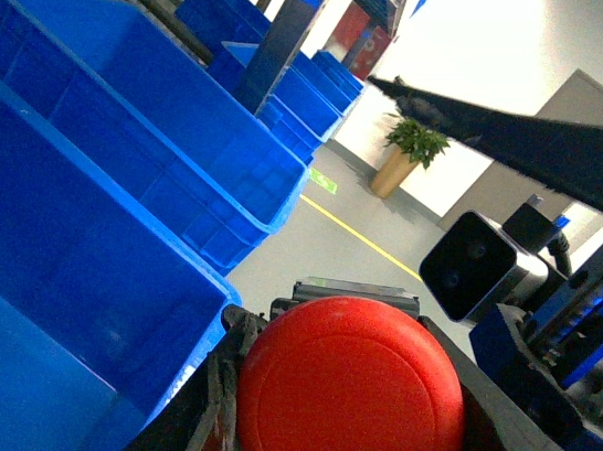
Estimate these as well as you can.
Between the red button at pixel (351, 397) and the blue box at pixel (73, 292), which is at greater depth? blue box
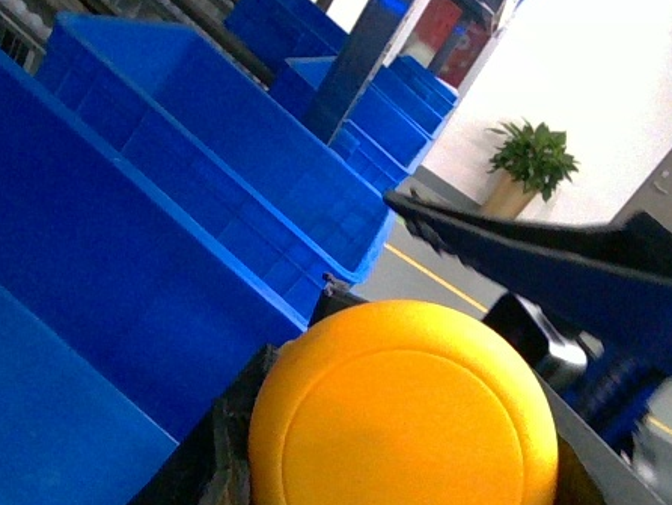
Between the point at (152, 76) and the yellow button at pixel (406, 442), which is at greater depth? point at (152, 76)
